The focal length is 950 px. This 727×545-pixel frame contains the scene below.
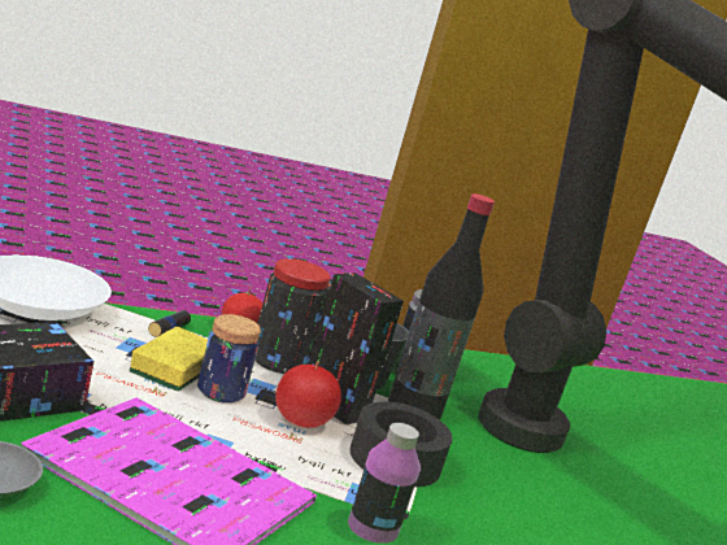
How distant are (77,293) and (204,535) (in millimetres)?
539

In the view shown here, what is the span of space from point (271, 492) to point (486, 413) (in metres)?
0.40

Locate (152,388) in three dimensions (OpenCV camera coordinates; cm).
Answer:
(-24.9, 13.8, 113.1)

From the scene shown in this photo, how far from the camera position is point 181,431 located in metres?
1.03

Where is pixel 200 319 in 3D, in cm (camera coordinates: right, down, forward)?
(-23.1, 6.8, 136.1)

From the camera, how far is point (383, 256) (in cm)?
233.2

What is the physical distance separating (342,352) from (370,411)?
0.09 m

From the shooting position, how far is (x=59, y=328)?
3.515 ft

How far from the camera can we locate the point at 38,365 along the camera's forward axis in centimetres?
98.3

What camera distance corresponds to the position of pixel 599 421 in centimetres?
140.2

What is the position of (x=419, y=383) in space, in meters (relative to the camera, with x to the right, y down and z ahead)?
(0.073, 0.144, 1.221)

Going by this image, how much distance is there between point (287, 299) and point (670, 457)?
1.976 ft

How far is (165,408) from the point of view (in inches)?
43.14

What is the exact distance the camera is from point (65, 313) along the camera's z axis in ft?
3.91

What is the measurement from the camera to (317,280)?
48.30 inches

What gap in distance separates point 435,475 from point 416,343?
193 millimetres

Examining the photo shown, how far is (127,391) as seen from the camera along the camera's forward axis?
1.11 metres
